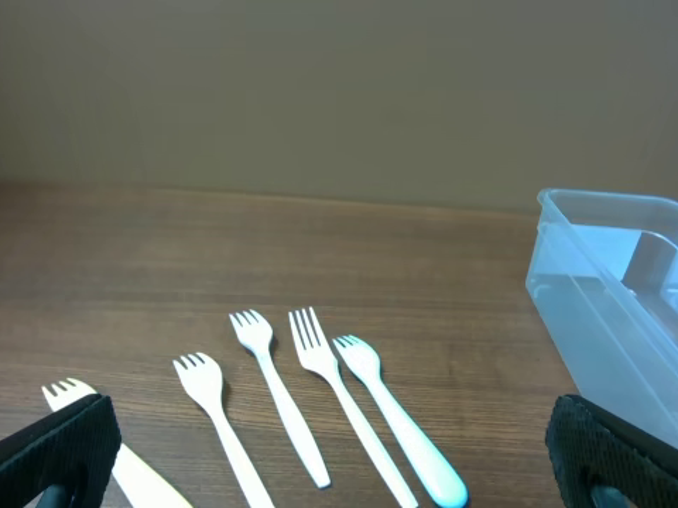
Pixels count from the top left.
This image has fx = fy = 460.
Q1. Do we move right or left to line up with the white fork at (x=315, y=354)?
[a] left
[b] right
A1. a

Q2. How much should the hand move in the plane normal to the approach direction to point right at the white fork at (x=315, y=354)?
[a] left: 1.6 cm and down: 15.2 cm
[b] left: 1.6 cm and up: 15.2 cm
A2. a

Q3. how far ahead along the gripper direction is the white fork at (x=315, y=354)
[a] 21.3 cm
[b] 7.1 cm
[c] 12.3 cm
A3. a

